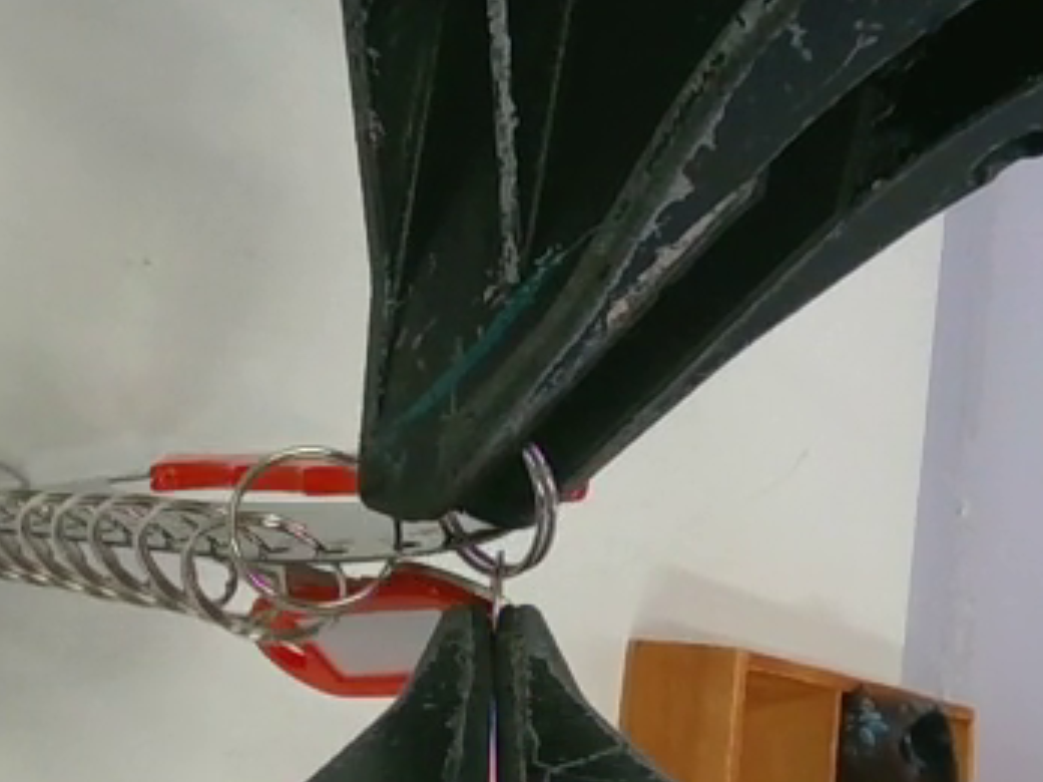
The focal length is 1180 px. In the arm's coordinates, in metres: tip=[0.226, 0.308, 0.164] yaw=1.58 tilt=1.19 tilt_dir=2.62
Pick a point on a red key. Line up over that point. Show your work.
Red key: at (338, 660)
Spot straight below the gripper: (332, 617)
Gap right in the picture ≈ 0.006 m
Gap up in the picture ≈ -0.007 m
Picture right, in the arm's axes = (cos(yaw), sin(yaw)) = (cos(1.58), sin(1.58)) = (-0.009, 1.000)
Picture up, in the arm's axes = (-sin(yaw), cos(yaw)) = (-1.000, -0.009)
Move = gap right · picture right + gap up · picture up = 0.006 · (-0.009, 1.000) + (-0.007) · (-1.000, -0.009) = (0.007, 0.006) m
New position = tip + move = (0.226, 0.308) + (0.007, 0.006) = (0.233, 0.314) m
Length of the move = √(0.007² + 0.006²) = 0.009 m
Lined up before the move (within 0.02 m)? 0.009 < 0.02, so yes
